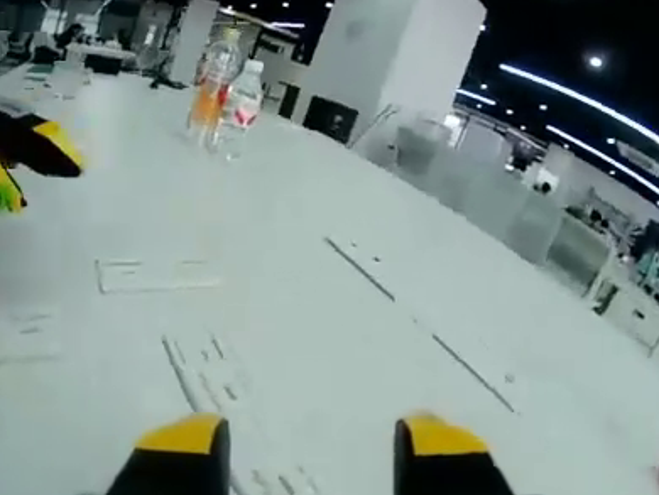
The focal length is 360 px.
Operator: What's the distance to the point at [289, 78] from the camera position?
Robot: The depth is 369.7 cm.
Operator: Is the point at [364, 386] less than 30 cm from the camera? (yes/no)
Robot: Yes.
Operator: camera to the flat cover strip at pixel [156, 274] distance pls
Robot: Depth: 24.2 cm.
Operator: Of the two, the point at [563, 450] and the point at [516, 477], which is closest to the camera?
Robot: The point at [516, 477] sits closer.
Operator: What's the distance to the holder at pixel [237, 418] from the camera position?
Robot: The camera is 16.6 cm from the holder at pixel [237, 418].
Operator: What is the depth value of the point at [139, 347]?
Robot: I'd say 17.9 cm.
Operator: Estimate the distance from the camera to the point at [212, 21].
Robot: 479.4 cm from the camera.
